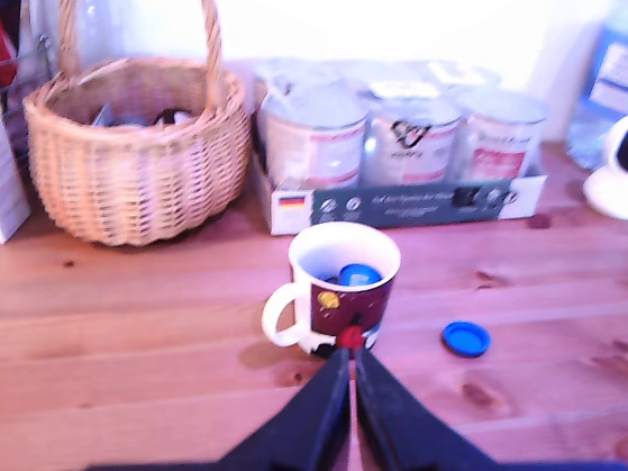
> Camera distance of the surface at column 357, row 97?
20.8 in
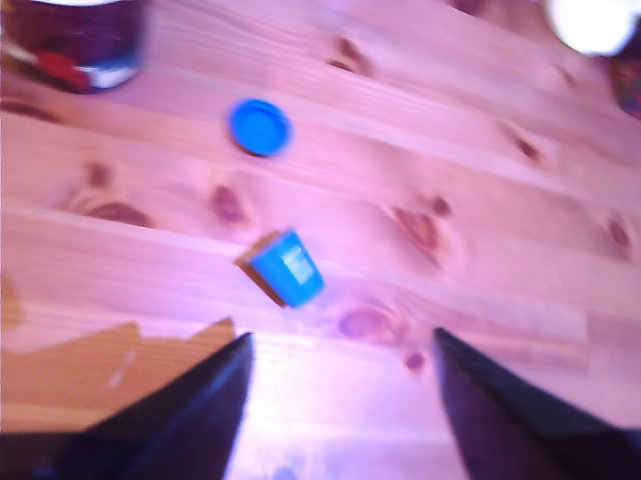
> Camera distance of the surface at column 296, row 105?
11.7 in
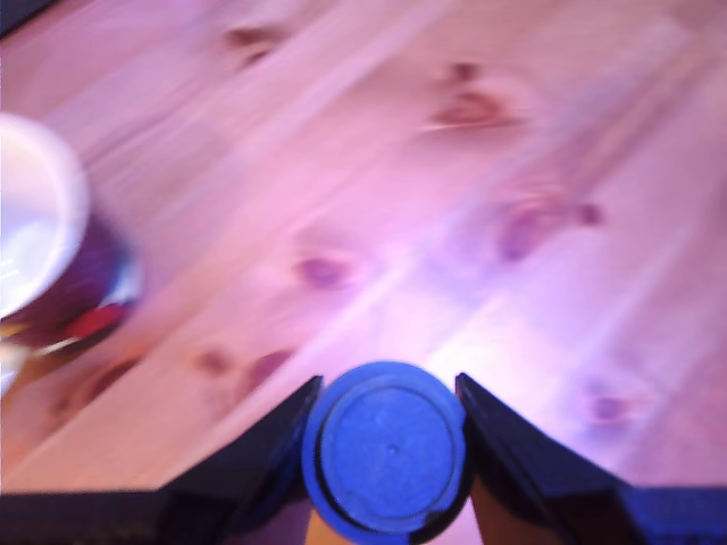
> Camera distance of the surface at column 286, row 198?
10.7 in
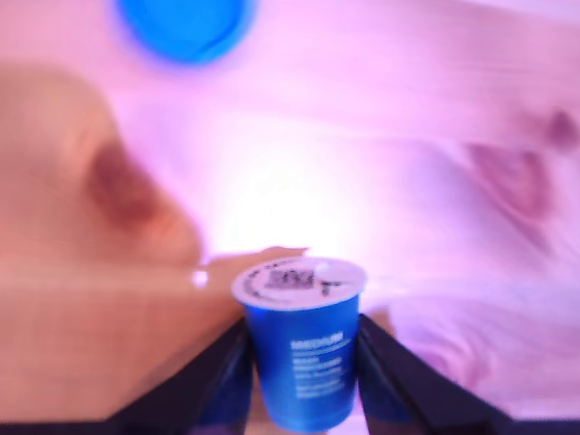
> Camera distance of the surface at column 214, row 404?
3.6 in
